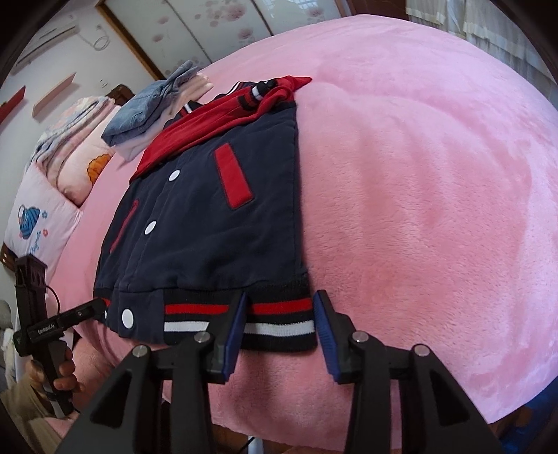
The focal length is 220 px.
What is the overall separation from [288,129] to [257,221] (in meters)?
0.10

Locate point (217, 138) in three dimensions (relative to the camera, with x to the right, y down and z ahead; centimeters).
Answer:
(-7.5, -12.4, 23.2)

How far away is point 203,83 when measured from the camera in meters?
0.49

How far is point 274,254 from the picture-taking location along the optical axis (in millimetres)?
116

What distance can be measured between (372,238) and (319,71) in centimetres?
29.4

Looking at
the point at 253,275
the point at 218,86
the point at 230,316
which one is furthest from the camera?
the point at 218,86

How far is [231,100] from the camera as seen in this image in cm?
23.6

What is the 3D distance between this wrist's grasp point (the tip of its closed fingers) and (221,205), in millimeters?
79

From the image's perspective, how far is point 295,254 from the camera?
116 millimetres

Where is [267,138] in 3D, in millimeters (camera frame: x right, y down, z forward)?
(-11, -90, 174)

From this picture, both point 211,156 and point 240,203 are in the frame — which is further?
point 211,156

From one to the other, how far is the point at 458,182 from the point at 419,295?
0.08 m

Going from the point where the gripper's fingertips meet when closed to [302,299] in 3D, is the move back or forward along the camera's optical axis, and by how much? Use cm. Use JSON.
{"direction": "back", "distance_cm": 2.5}

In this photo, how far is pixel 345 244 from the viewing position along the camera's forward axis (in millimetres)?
111

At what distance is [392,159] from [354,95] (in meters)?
0.11

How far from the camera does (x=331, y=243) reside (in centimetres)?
11.5

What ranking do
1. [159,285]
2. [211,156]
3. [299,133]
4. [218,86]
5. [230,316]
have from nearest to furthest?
1. [230,316]
2. [159,285]
3. [299,133]
4. [211,156]
5. [218,86]

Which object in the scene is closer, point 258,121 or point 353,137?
point 353,137

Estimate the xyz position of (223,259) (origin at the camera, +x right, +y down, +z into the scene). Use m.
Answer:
(-0.034, 0.011, 0.128)

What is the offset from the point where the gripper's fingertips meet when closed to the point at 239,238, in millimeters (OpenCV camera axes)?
(-25, -38, 1)

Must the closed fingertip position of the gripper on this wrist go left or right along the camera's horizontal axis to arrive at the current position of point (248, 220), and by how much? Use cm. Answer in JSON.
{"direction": "left", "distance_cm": 2.0}

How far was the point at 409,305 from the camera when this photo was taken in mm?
85

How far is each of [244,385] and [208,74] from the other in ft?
3.72

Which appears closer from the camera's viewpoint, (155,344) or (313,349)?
(313,349)

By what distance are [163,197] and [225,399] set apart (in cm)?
20.4

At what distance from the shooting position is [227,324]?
0.09 metres

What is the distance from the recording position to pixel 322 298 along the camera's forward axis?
0.323 ft
